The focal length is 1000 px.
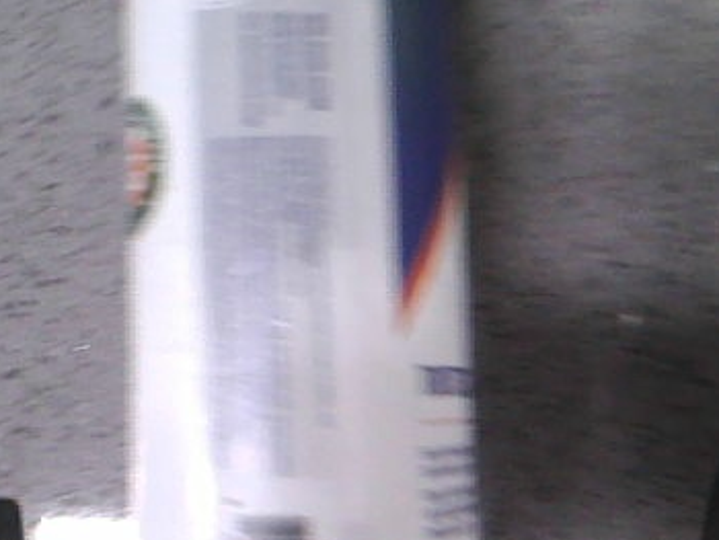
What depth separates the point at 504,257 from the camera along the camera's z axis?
24.6 cm

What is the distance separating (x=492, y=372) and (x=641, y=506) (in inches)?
1.81

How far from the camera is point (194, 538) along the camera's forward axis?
18.2 centimetres

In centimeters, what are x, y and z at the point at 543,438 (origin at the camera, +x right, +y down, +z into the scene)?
(4.4, 4.0, 23.9)

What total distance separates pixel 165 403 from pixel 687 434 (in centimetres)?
12.2

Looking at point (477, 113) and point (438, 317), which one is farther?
point (477, 113)

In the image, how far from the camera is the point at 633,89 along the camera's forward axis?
0.246m

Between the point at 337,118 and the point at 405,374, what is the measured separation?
5.0 centimetres

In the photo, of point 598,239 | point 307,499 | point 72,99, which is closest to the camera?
point 307,499

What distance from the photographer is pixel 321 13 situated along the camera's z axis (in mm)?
192

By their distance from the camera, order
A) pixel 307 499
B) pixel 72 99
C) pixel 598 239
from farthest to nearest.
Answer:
pixel 72 99, pixel 598 239, pixel 307 499

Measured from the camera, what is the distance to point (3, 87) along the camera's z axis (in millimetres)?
274

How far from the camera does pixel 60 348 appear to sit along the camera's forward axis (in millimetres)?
262

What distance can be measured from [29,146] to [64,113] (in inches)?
0.51

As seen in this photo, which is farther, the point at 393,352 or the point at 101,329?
the point at 101,329

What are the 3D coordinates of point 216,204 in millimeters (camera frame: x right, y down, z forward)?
(-27, -12, 188)

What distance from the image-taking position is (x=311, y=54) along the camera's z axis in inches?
7.52

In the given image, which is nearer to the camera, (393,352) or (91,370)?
(393,352)

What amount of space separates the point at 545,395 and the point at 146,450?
9.8cm

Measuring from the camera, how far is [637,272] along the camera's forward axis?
24.1cm

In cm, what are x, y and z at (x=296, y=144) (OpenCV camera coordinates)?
(-1.2, -2.3, 18.9)

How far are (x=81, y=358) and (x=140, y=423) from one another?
0.247ft

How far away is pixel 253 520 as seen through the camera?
0.590 feet
